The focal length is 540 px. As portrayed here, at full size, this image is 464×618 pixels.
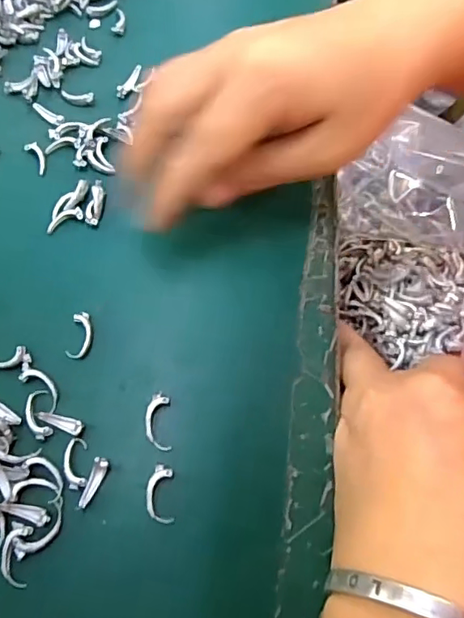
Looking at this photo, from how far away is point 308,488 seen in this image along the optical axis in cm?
23.1

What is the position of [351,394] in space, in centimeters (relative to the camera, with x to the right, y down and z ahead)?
(4.9, 3.5, 24.0)

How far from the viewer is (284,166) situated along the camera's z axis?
221mm

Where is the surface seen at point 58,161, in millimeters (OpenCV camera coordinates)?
(-93, -79, 271)

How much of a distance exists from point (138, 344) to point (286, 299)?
0.073 metres

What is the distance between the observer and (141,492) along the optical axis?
0.734 feet

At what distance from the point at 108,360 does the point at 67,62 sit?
17.4 cm

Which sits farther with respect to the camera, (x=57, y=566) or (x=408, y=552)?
(x=57, y=566)

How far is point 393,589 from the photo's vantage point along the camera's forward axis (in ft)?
0.591

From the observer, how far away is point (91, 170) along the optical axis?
0.885 feet

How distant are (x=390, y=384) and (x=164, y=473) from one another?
98mm

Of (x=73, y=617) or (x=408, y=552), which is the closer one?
(x=408, y=552)

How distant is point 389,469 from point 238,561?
2.73 inches

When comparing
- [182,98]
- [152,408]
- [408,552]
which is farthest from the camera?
[152,408]

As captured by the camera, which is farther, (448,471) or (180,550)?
(180,550)

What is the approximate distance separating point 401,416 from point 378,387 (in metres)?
0.018

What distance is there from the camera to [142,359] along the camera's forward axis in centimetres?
24.4

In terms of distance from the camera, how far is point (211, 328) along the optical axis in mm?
254

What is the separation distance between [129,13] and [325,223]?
0.179 m

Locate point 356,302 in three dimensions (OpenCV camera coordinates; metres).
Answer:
(0.072, -0.005, 0.331)

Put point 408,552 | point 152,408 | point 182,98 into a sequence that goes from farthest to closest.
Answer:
point 152,408 → point 182,98 → point 408,552

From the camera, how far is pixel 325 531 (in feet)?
0.744

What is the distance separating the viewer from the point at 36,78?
283 mm
